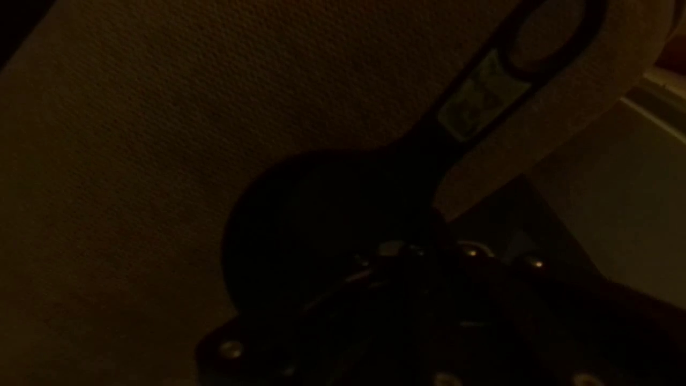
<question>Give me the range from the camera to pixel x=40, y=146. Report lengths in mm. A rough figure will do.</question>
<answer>The depth is 203 mm.</answer>
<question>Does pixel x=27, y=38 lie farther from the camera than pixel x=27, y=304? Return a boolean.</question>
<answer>False</answer>
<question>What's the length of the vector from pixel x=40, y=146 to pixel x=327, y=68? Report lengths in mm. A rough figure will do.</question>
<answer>154 mm or so.</answer>
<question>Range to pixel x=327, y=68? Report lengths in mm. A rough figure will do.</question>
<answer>Approximately 186 mm.</answer>
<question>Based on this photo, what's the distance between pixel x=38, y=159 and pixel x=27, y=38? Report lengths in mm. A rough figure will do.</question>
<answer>Roughly 60 mm in a straight line.</answer>
